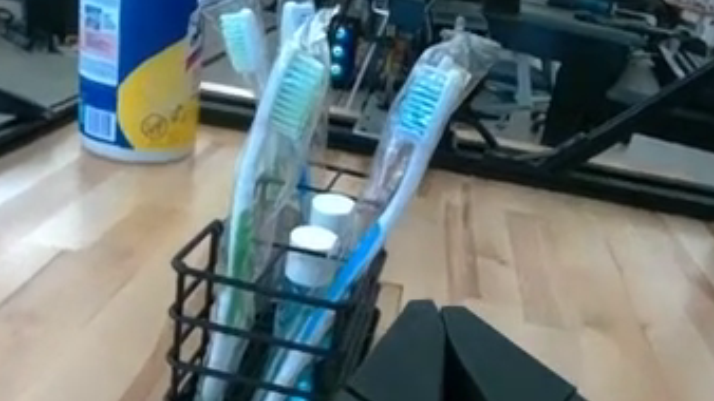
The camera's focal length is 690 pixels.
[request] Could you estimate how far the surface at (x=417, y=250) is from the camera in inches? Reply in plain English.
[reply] 21.9 inches or so.
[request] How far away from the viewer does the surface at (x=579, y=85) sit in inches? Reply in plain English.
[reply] That's 41.3 inches.
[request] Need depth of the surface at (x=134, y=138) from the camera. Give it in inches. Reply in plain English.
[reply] 24.2 inches from the camera.
